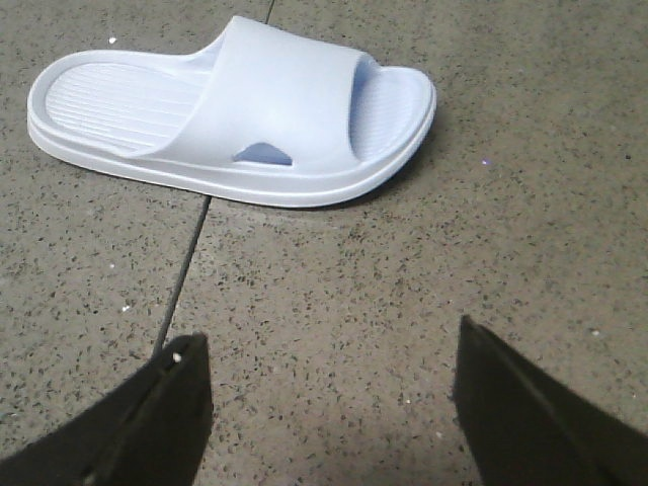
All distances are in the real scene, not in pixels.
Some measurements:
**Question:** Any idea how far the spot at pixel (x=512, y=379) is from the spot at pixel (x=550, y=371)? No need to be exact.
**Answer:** 15 centimetres

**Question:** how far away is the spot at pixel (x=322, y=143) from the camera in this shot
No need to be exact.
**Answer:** 26 centimetres

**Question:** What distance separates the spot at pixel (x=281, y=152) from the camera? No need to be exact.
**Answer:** 26 centimetres

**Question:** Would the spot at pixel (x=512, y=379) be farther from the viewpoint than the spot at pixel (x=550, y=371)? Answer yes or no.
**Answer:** No

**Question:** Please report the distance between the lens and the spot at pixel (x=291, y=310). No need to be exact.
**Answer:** 24 centimetres

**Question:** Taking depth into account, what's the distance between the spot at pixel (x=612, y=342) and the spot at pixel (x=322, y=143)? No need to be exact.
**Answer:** 16 centimetres

